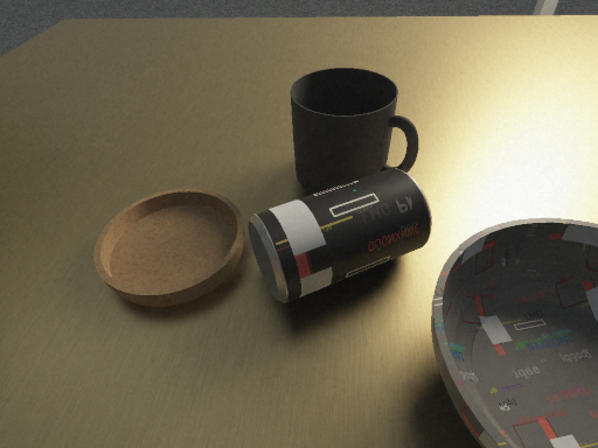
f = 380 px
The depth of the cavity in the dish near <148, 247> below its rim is 1.4 centimetres.
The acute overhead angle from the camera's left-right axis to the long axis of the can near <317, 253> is 25°.
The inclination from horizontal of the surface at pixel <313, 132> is 90°.
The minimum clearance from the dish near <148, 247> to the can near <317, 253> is 1.2 centimetres.
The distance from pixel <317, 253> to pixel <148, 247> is 15.6 centimetres.
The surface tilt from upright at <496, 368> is 90°.
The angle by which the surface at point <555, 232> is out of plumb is 6°.
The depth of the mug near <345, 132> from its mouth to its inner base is 8.4 centimetres.
